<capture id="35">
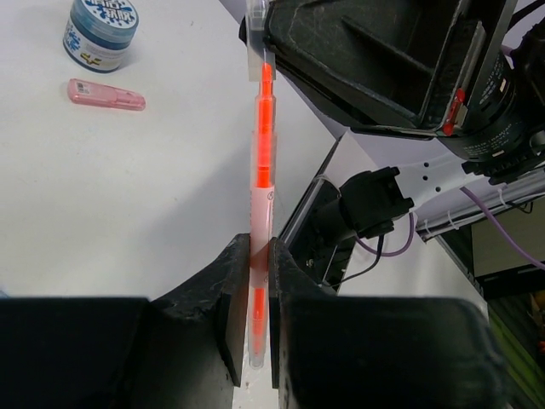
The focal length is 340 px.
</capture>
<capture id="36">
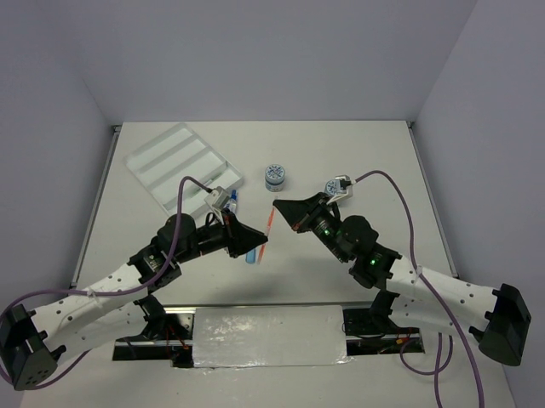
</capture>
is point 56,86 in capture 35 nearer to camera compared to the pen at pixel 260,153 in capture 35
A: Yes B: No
B
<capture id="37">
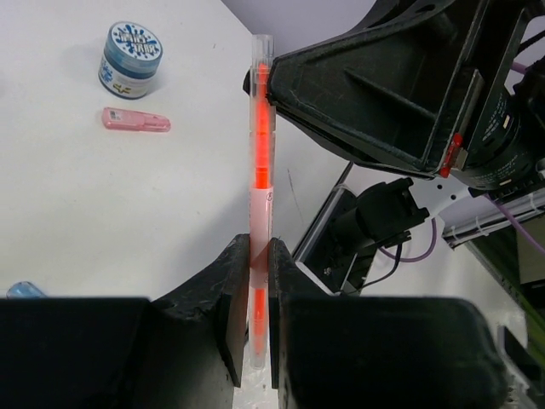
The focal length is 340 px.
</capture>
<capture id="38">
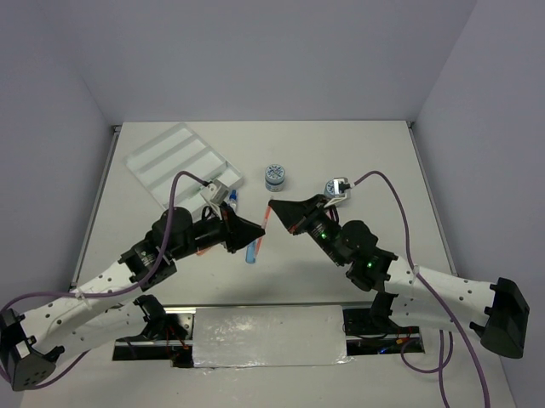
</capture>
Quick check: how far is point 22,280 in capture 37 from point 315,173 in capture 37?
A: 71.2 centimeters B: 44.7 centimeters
B
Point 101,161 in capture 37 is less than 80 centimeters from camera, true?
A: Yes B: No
A
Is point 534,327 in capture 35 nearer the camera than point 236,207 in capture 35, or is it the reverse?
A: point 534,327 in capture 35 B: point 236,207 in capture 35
B
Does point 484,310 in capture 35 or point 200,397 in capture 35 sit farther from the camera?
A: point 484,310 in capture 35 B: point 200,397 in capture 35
A
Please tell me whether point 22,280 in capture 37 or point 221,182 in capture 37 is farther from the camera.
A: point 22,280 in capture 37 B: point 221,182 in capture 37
B
